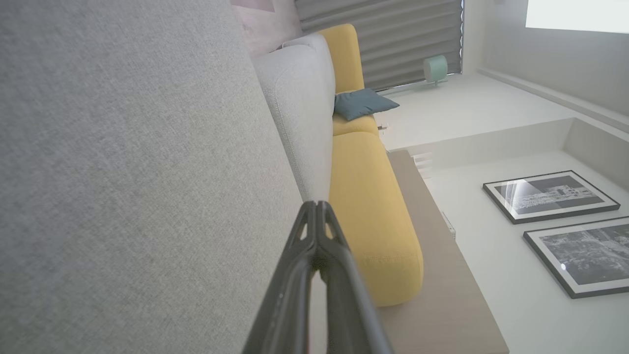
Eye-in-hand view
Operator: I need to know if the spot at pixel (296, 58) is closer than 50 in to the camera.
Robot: yes
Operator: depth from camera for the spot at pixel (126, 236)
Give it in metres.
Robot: 0.137 m, roughly.
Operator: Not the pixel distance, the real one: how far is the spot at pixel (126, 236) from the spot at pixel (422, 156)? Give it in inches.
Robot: approx 81.5 in
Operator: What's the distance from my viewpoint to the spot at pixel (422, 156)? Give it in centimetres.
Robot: About 193.8 cm.
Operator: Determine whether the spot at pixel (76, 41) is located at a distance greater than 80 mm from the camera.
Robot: yes
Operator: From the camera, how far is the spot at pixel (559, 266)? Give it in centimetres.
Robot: Estimated at 113.3 cm.
